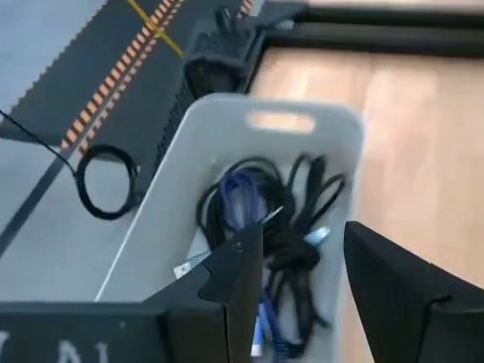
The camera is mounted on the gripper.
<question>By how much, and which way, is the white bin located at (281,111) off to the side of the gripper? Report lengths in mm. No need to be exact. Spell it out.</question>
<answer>Five millimetres left.</answer>
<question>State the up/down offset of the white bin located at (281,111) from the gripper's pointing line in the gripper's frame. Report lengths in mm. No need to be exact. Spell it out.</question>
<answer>Twenty-one millimetres up.</answer>
